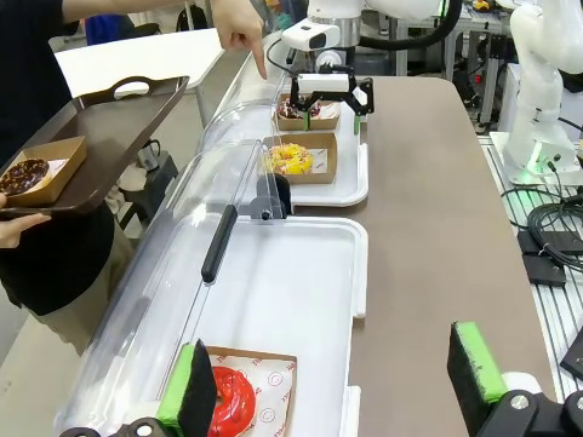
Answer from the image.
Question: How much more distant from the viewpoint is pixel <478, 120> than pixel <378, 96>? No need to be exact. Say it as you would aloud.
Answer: one hundred forty-two centimetres

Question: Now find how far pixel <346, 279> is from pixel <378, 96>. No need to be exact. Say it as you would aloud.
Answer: fifty-nine centimetres

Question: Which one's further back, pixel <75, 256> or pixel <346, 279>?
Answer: pixel <75, 256>

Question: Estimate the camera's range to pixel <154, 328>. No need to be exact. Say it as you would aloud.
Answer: thirty-six centimetres

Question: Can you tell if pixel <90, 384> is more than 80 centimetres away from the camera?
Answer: no

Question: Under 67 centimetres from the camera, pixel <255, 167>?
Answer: yes

